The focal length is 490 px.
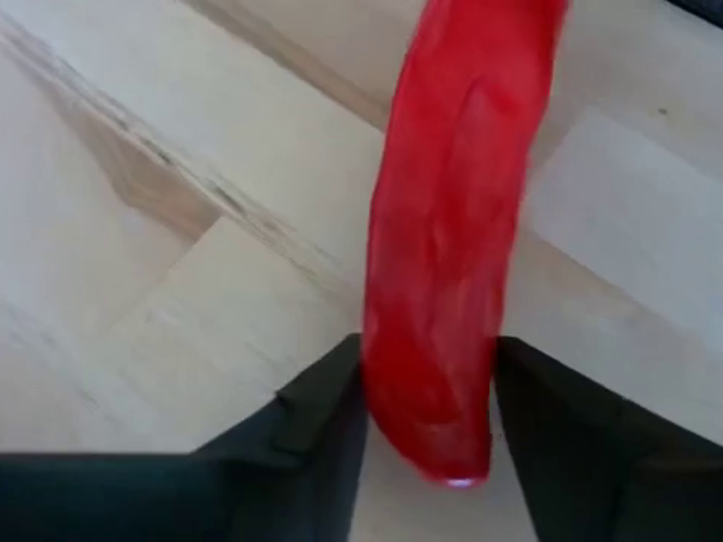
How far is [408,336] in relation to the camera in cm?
8.9

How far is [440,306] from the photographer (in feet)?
0.295

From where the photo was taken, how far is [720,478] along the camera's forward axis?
4.2 cm

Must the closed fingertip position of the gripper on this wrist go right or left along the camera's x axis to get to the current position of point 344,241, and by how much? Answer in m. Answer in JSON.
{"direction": "left", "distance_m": 0.022}

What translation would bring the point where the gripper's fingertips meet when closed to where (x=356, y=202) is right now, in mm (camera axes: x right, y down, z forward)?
(-19, -38, 19)

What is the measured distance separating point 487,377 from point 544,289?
3.2cm

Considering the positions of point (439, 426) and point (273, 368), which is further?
point (273, 368)

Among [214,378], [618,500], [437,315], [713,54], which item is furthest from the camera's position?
[713,54]

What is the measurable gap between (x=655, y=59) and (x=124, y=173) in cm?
15.3

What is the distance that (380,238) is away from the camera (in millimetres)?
91

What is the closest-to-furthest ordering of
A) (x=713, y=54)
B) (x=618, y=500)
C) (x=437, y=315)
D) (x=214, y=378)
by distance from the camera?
(x=618, y=500)
(x=437, y=315)
(x=214, y=378)
(x=713, y=54)

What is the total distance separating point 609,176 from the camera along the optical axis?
12.4cm

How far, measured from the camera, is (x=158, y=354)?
0.381 feet

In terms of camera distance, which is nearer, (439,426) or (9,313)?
(439,426)

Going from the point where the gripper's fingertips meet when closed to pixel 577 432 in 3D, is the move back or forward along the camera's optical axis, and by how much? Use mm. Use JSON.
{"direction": "back", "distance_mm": 40}

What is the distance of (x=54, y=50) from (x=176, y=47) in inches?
1.42

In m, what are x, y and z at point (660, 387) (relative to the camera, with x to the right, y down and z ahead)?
(0.068, 0.027, 0.106)

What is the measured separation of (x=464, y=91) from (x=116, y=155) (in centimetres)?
9.6

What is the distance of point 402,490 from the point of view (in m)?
0.103

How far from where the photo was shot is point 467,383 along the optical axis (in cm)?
9.1

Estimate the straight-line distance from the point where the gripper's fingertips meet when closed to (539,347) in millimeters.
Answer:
24

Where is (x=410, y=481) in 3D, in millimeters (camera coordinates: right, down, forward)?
(11, 45, 103)

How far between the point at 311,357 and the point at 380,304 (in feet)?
0.104

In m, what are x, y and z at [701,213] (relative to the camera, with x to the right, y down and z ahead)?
(0.088, -0.015, 0.119)

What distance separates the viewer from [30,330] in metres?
0.120

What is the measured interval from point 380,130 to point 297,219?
3.4cm

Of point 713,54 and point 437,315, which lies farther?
point 713,54
